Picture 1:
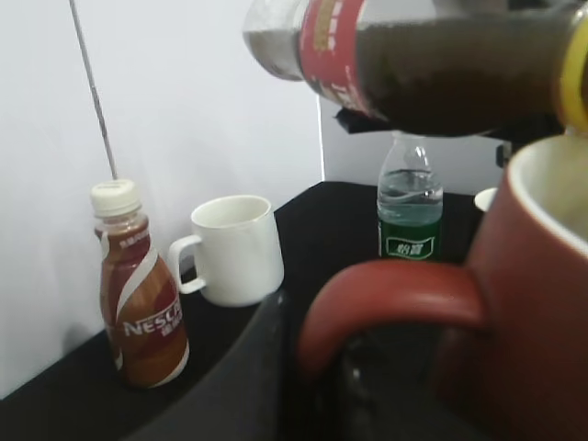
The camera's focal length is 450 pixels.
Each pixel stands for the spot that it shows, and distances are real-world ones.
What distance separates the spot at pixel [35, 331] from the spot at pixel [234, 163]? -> 29 centimeters
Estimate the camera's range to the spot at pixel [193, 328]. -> 42 centimeters
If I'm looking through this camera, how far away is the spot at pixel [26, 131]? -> 36 centimeters
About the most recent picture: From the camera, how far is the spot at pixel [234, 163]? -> 57 centimeters
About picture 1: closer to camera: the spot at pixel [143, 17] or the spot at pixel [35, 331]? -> the spot at pixel [35, 331]
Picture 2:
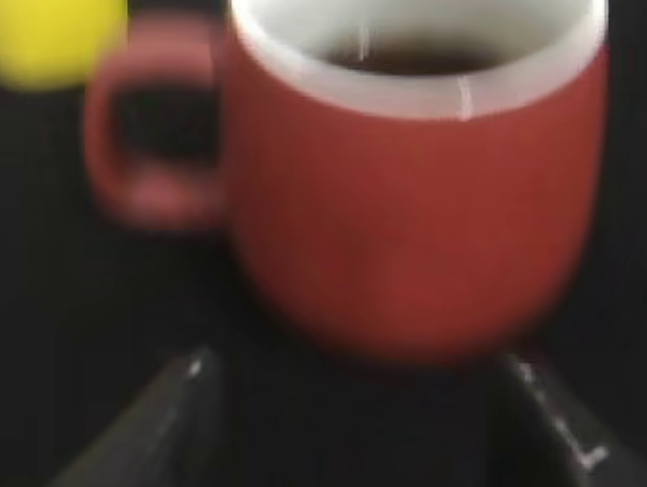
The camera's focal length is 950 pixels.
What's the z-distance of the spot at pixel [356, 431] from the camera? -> 21 centimeters
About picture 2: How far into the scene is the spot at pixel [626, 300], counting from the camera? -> 24 centimeters
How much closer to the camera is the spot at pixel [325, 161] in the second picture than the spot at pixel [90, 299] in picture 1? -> 24 centimeters
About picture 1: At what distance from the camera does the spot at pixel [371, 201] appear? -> 66 centimeters
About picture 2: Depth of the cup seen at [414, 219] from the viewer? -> 19 centimeters
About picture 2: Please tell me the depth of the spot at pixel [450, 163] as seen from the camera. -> 18 centimeters
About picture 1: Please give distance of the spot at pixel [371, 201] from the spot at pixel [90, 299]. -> 40 centimeters
